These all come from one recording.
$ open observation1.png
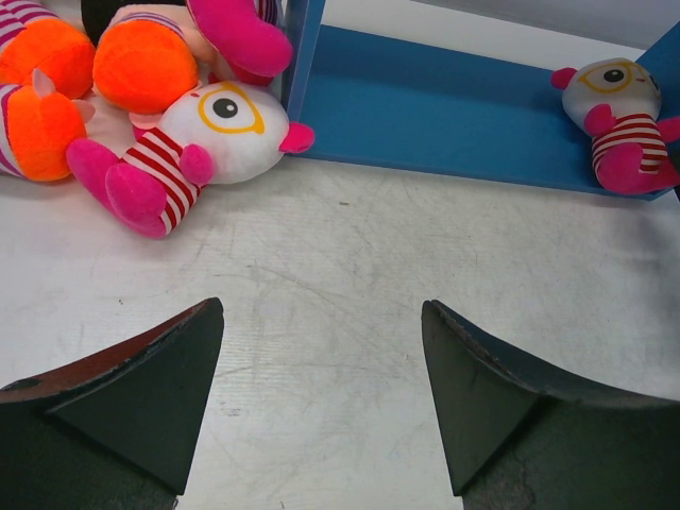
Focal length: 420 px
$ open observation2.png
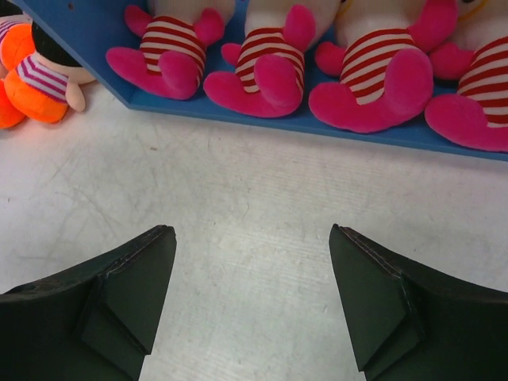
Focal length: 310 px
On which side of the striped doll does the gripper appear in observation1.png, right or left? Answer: Right
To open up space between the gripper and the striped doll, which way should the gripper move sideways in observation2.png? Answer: Left
